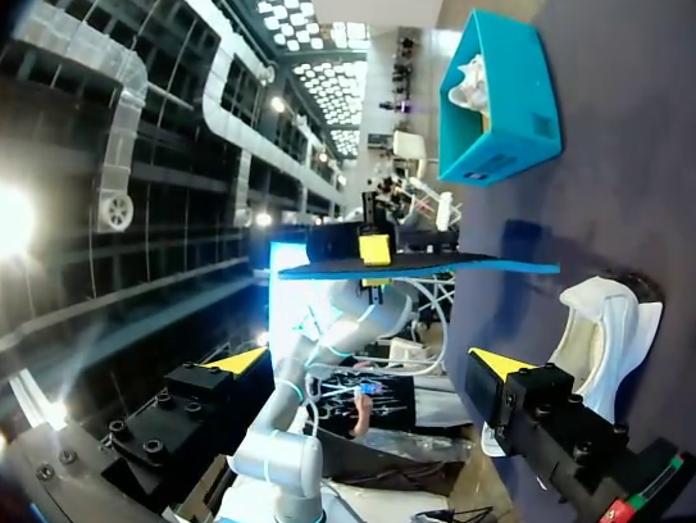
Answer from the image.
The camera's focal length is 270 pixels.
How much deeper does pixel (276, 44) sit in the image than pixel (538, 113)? Approximately 5095mm.
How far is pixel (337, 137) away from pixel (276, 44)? Approximately 3521mm.
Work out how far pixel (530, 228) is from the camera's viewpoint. Approximately 437mm.
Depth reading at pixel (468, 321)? Approximately 762mm.
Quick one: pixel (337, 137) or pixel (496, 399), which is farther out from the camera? Pixel (337, 137).
